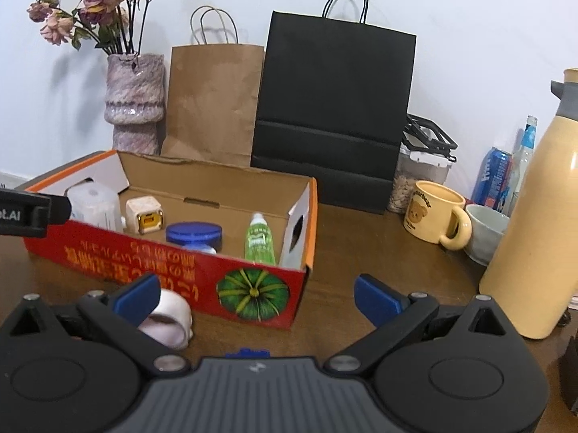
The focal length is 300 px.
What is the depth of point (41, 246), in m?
0.28
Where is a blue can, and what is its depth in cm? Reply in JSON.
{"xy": [492, 181], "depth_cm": 50.2}
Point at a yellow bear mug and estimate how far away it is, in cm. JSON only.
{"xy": [436, 217], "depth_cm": 41.4}
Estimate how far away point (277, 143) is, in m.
0.52
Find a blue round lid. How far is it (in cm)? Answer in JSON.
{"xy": [180, 233], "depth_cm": 32.6}
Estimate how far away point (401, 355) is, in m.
0.06
